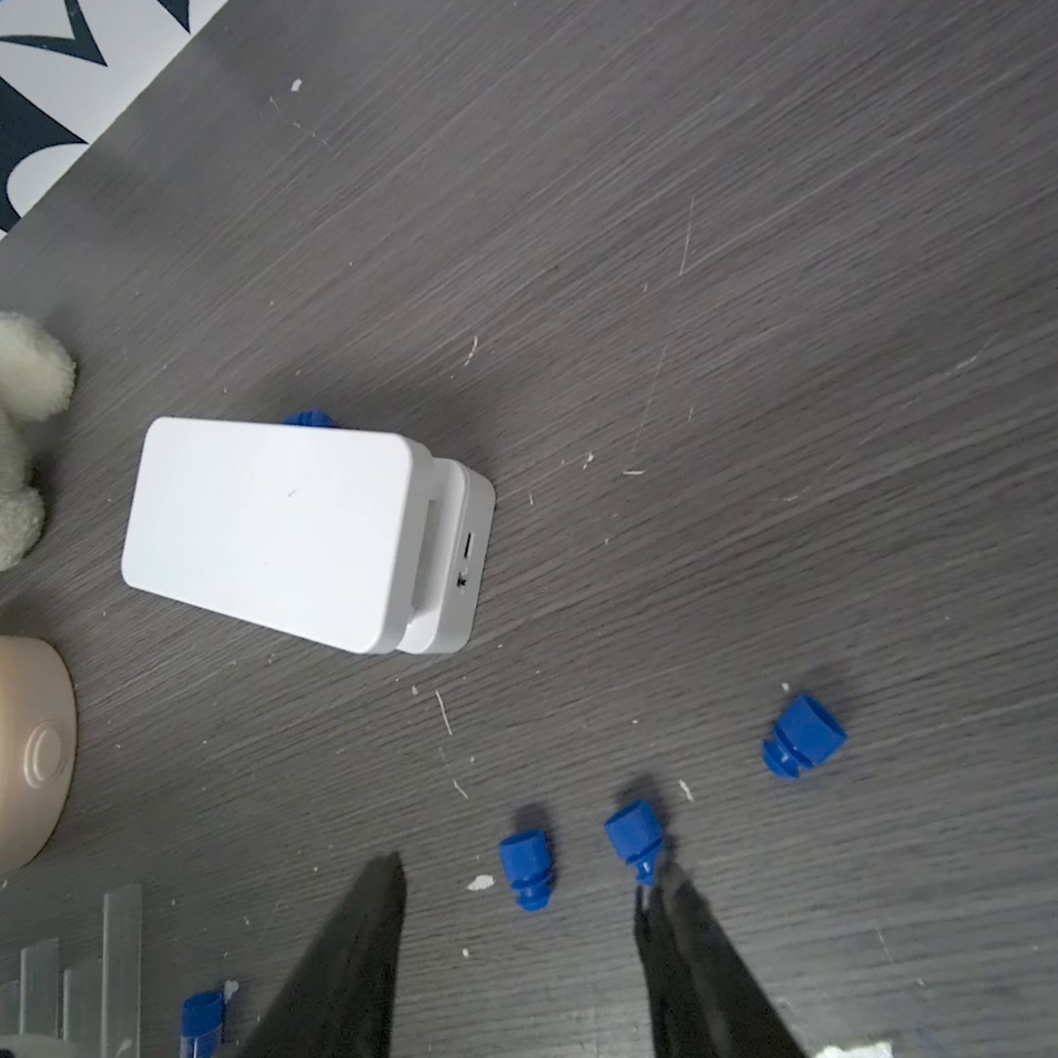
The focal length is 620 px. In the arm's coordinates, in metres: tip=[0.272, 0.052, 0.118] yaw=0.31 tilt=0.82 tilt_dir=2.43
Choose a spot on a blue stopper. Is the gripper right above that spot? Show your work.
Blue stopper: pixel (807, 739)
Where the gripper would land: (723, 783)
Gap right in the image ≈ 0.026 m
Gap up in the image ≈ 0.014 m
Image right, in the arm's axes = (cos(yaw), sin(yaw)) = (cos(0.31), sin(0.31)) = (0.952, 0.305)
Image up, in the arm's axes = (-sin(yaw), cos(yaw)) = (-0.305, 0.952)
Move = gap right × image right + gap up × image up = 0.026 × (0.952, 0.305) + 0.014 × (-0.305, 0.952) = (0.020, 0.021) m
New position = tip + move = (0.272, 0.052) + (0.020, 0.021) = (0.292, 0.073) m
Distance to move = √(0.020² + 0.021²) = 0.029 m
Lined up (within 0.02 m)? 0.029 ≥ 0.02, so no
